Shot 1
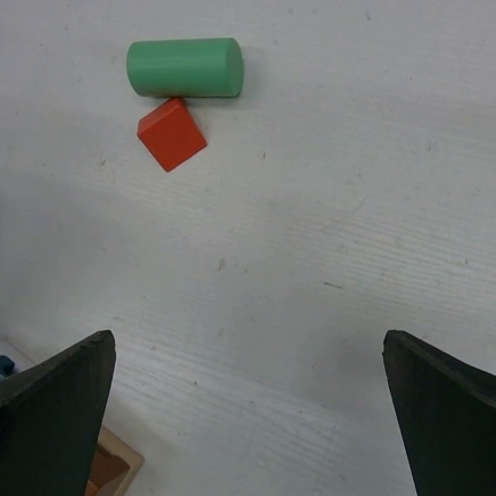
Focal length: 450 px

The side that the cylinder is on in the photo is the left.
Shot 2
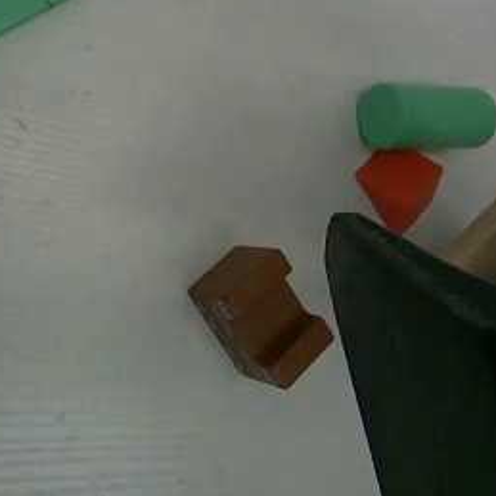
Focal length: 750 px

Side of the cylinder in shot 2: right.
